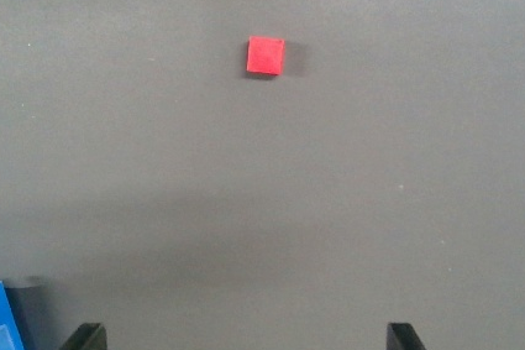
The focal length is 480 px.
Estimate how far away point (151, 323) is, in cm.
61.2
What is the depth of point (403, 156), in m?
0.548
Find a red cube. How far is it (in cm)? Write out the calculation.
Pixel: (267, 51)
Endpoints: (264, 73), (267, 37)
Size in pixels = sqrt((267 - 264)**2 + (73 - 37)**2) = 36 px
Real size ~ 3.8 cm
Distance from the camera = focal length * real size / size in pixels = 480 * 3.8 / 36 = 50.7 cm
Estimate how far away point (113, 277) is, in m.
0.599
